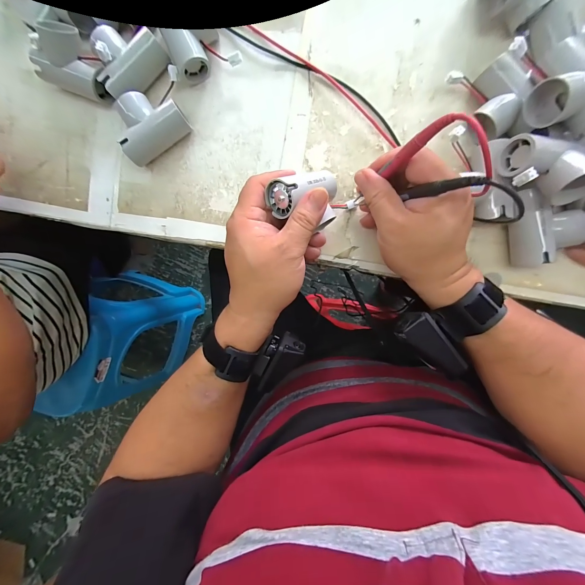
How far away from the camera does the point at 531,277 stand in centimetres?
28.8

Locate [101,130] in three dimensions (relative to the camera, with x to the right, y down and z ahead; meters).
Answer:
(-0.225, -0.191, 0.315)

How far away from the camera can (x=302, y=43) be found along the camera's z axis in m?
0.289

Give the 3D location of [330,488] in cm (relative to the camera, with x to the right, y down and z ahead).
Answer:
(2.8, 14.3, 19.5)

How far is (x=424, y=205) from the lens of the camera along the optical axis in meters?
0.214

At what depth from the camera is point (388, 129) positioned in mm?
285

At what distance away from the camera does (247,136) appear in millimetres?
303

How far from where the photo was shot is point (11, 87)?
0.320 metres

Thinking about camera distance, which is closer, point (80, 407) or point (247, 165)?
point (247, 165)

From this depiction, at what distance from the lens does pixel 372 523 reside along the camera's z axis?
17.3 centimetres

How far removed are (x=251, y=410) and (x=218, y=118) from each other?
0.361 meters

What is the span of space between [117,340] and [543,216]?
847mm

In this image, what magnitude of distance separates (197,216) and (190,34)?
181 millimetres

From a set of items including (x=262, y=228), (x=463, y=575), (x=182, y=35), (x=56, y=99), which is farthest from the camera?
(x=56, y=99)

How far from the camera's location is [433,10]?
0.277 metres

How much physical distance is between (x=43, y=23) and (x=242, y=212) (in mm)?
280

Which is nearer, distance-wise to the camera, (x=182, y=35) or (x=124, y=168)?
(x=182, y=35)

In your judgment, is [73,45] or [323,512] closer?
[323,512]

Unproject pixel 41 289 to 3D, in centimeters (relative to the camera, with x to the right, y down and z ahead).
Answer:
(-47.4, -0.6, 50.6)

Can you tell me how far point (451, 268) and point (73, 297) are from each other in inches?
27.19

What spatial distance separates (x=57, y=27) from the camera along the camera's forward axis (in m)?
0.267

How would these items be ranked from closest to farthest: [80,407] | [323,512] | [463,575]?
[463,575]
[323,512]
[80,407]

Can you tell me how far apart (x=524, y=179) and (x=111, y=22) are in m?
0.429
